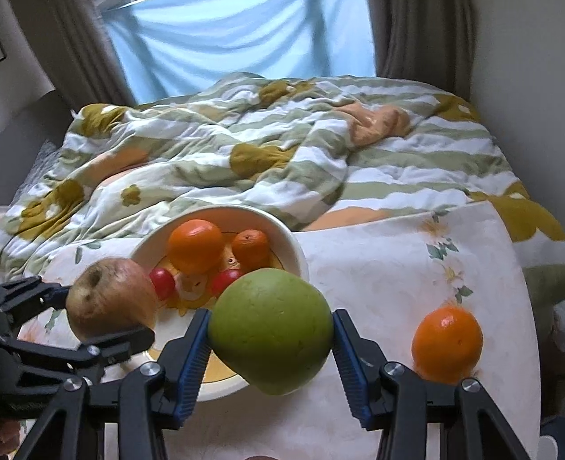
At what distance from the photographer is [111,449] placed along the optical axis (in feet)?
0.520

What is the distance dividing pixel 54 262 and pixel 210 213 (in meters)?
0.313

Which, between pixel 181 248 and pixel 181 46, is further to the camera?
pixel 181 46

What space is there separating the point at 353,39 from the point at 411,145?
0.819 m

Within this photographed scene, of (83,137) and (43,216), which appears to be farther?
(83,137)

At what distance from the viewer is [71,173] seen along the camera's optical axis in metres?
0.780

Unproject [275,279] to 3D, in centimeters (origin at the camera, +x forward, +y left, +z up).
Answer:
(10.5, 0.3, -1.9)

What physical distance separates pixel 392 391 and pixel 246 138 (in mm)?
817

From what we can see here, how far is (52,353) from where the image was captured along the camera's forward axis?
9.4 centimetres

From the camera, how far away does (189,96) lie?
1.127m

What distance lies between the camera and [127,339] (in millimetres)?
137

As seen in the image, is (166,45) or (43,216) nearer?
(43,216)

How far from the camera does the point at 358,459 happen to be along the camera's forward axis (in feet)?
0.472

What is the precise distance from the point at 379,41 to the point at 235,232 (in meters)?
1.196

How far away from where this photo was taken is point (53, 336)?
249 millimetres

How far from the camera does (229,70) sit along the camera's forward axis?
4.064 ft

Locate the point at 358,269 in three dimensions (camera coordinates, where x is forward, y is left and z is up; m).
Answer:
(0.252, -0.072, -0.037)

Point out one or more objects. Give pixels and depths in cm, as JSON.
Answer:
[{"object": "white floral cloth", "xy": [381, 264], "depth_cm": 25.1}, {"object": "smooth green round fruit", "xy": [270, 331], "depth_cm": 9.1}]
